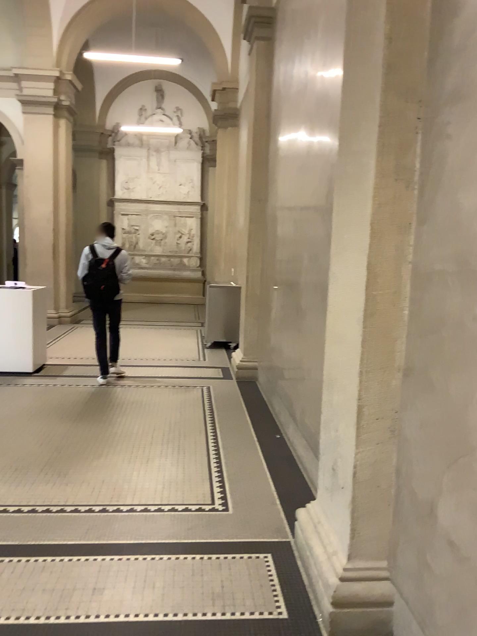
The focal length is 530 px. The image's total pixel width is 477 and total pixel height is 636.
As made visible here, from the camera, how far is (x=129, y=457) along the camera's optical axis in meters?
3.86

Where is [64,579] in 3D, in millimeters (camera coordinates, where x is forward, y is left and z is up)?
(2424, 801, -1203)

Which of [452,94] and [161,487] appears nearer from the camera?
[452,94]

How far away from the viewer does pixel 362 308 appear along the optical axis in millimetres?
2094

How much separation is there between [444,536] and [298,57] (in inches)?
140

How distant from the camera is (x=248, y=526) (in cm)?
295

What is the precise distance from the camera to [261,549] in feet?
8.94

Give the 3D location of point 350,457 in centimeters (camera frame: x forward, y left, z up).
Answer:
(216, -45, -58)

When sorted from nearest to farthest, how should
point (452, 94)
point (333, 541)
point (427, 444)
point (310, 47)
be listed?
point (452, 94) < point (427, 444) < point (333, 541) < point (310, 47)

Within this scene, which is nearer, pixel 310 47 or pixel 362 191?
pixel 362 191

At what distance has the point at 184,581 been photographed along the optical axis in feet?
8.00

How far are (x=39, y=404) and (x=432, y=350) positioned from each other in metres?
4.01

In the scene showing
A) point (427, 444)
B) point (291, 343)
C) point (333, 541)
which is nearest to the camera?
point (427, 444)

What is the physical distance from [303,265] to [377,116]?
195 centimetres

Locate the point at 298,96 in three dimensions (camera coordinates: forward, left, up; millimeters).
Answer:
(4012, -444, 1661)

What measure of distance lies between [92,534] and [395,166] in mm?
2332

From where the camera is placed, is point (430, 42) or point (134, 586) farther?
point (134, 586)

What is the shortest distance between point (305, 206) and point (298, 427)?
1.68 m

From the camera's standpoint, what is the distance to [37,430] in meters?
4.30

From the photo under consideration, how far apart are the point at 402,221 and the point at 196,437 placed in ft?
9.32

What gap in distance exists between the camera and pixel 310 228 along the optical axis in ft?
12.1

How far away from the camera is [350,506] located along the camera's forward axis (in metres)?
2.16

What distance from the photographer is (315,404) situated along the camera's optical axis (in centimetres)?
343
